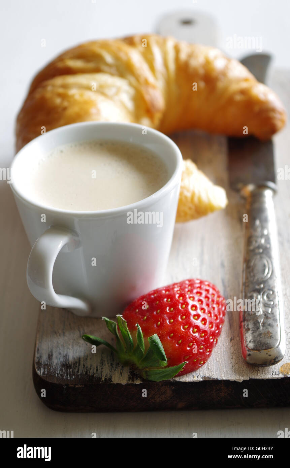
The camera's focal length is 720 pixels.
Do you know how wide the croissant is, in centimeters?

approximately 14 cm

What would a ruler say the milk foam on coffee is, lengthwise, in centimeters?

approximately 6 cm

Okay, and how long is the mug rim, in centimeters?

approximately 7 cm

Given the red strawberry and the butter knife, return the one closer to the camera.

the red strawberry

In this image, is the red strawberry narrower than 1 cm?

no

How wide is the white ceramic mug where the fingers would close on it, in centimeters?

approximately 6 cm

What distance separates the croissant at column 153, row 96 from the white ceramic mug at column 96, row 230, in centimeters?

approximately 14 cm

